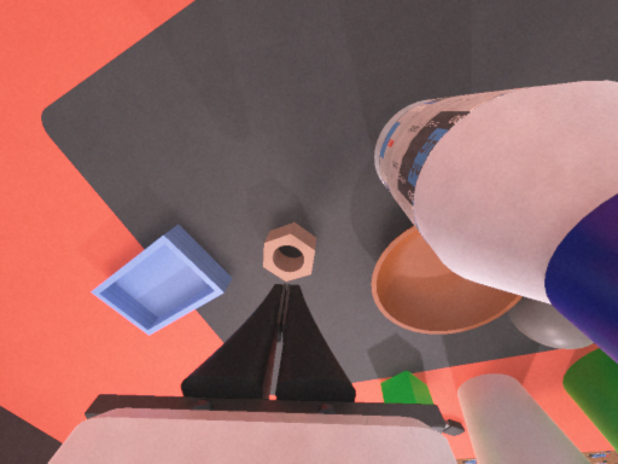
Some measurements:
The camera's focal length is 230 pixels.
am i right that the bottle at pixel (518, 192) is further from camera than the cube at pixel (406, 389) No
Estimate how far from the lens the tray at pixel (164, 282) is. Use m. Approx. 0.186 metres
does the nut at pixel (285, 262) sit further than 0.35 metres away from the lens No
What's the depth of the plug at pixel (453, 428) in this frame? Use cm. Approx. 24.3 centimetres
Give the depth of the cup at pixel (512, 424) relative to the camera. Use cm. Approx. 17.3 centimetres
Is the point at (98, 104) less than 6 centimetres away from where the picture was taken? No
